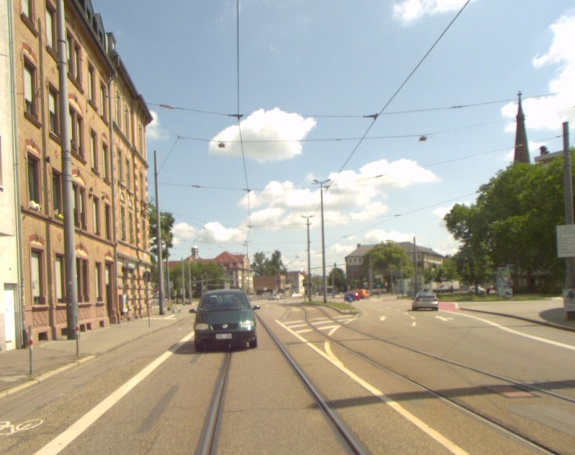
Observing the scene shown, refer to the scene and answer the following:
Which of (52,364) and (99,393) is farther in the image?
(52,364)

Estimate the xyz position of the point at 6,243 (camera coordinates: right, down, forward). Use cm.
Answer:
(-866, 52, 1475)

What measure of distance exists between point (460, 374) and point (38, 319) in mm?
13851

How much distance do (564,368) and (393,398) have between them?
428 cm

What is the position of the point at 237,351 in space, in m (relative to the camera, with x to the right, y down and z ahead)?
(-1.51, 3.61, 14.07)

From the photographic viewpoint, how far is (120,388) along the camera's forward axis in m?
9.00

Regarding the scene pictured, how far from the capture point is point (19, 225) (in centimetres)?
1543

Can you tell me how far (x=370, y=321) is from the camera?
2446 centimetres

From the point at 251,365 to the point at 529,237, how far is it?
63.7 metres

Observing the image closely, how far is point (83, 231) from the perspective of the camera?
2185 cm

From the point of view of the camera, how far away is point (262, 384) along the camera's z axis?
8875 millimetres

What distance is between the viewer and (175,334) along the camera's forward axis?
71.7 ft

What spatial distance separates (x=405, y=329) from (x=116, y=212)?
1766cm

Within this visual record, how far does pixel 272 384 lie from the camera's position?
8.88 meters

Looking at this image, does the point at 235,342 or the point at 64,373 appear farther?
the point at 235,342

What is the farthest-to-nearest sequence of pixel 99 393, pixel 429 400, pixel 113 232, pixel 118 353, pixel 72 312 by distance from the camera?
pixel 113 232
pixel 72 312
pixel 118 353
pixel 99 393
pixel 429 400

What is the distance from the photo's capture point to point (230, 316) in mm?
13687

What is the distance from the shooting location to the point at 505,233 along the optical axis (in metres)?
74.3

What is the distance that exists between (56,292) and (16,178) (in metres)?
4.83

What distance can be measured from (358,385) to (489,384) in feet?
6.92

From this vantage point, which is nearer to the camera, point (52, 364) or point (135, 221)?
point (52, 364)

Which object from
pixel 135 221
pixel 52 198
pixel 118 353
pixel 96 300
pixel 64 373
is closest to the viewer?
pixel 64 373

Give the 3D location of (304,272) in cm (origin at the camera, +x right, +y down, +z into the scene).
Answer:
(201, 703, 7515)
